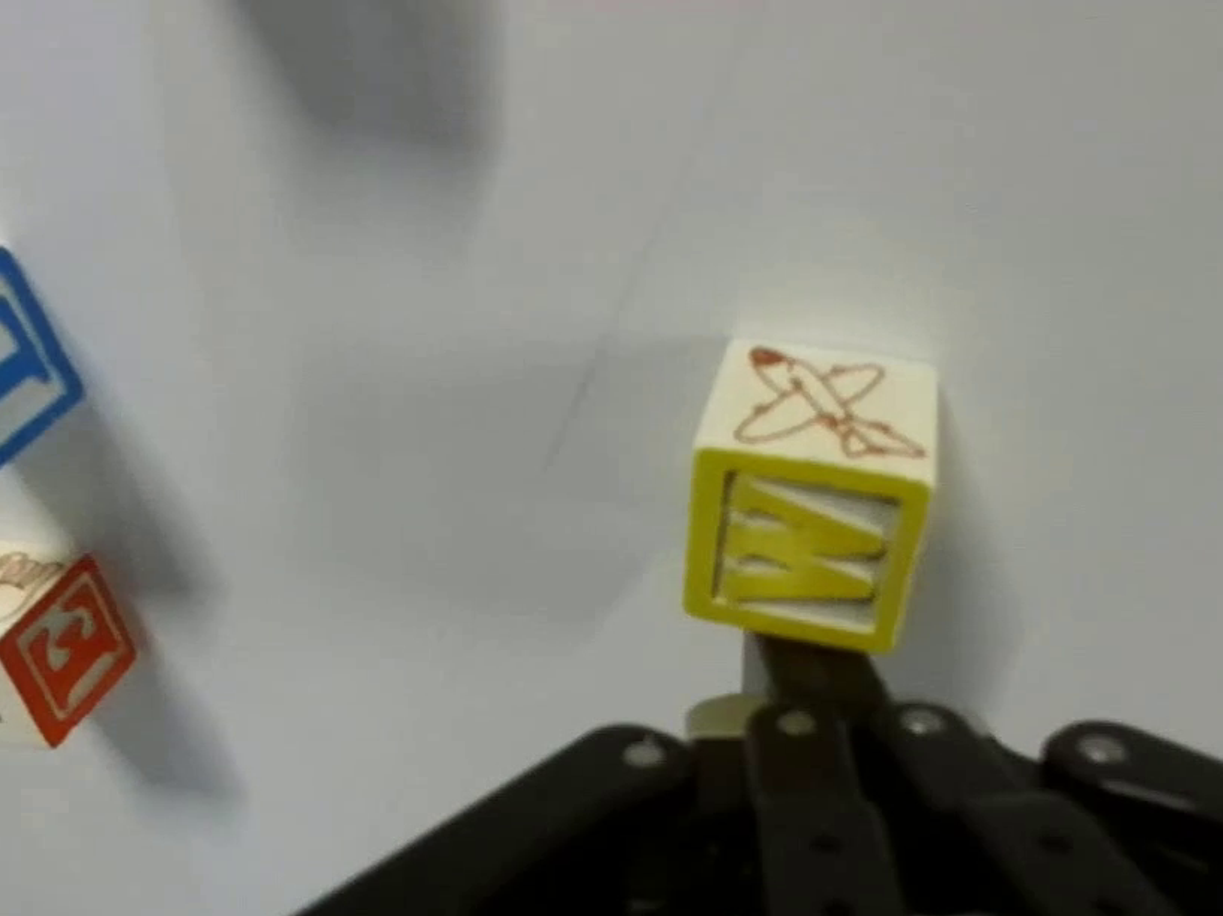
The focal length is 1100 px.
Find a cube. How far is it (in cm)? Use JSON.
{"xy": [811, 490], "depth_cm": 14.5}
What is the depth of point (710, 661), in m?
0.209
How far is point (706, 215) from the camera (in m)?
0.157
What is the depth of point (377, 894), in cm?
9.8
